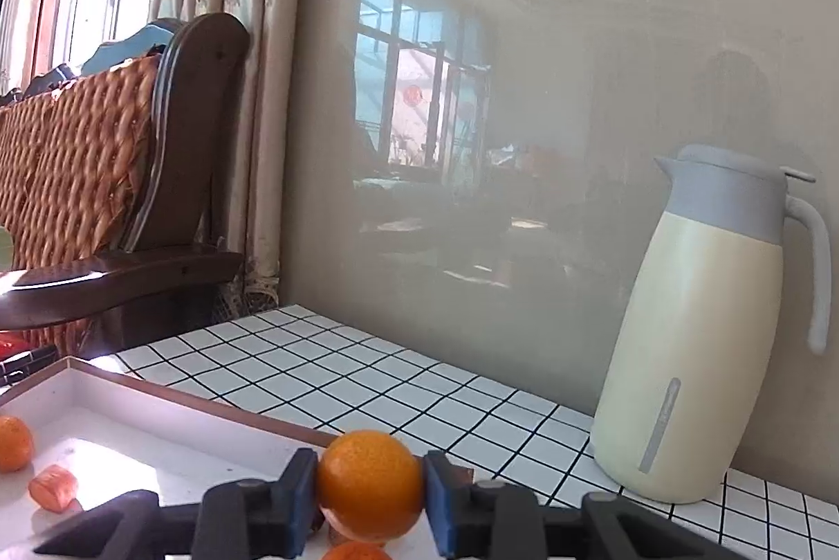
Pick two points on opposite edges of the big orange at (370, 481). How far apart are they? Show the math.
Actual size ≈ 2.9 cm
Endpoints: (370, 430), (370, 541)
Apparent size = 541 - 430 = 111 px
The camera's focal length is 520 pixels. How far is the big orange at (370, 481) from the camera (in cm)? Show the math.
Depth = focal length · actual size / apparent size = 520 · 2.9 / 111 = 13.6 cm
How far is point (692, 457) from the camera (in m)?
0.335
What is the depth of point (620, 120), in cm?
43.5
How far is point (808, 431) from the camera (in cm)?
37.0
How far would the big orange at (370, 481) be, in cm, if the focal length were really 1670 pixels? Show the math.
Depth = focal length · actual size / apparent size = 1670 · 2.9 / 111 = 43.6 cm
